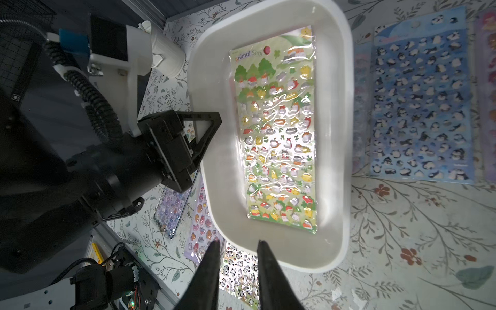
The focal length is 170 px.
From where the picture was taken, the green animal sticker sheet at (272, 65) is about 19 centimeters away.
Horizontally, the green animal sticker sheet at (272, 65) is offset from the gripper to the right.
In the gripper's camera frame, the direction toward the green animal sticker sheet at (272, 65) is up.
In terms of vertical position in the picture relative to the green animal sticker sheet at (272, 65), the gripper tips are further down.
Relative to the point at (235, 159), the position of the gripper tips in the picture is lower.
